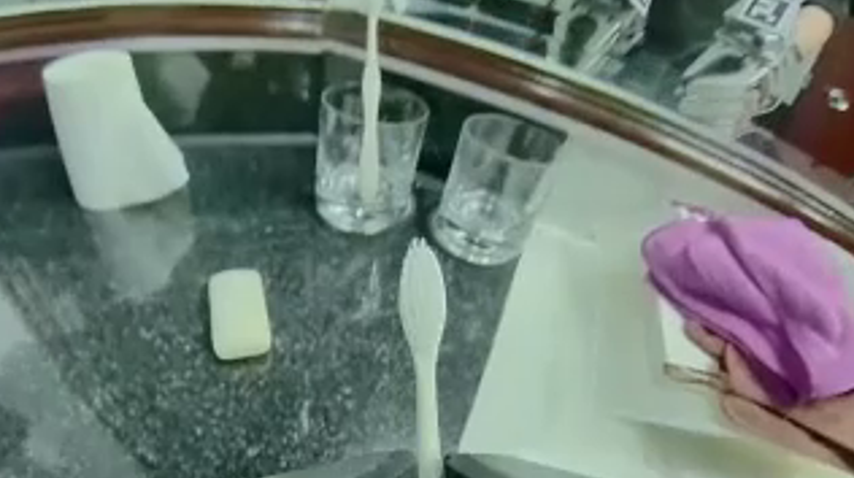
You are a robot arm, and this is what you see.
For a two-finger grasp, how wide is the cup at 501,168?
The true width of the cup at 501,168 is 6.8cm.
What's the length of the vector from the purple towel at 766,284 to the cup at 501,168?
A straight line from the purple towel at 766,284 to the cup at 501,168 would be 18.4cm long.
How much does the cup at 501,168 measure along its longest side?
The estimate for the length of the cup at 501,168 is 11.5cm.
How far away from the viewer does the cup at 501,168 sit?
Relative to the camera, the cup at 501,168 sits at a depth of 26.6cm.
